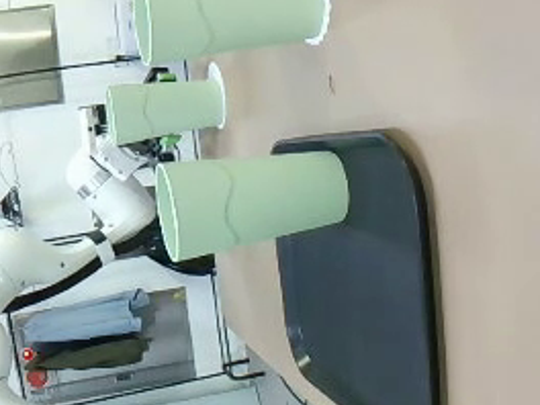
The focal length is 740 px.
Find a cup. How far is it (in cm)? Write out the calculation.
Location: (217, 205)
Endpoints: (246, 161), (259, 239)
Size in pixels = √((259 - 246)² + (239 - 161)²) = 79 px
Actual size ≈ 6.8 cm
Depth = focal length × actual size / size in pixels = 740 × 6.8 / 79 = 63.7 cm
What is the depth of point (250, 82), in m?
0.877
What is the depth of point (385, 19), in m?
0.520
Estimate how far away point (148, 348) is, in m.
4.439
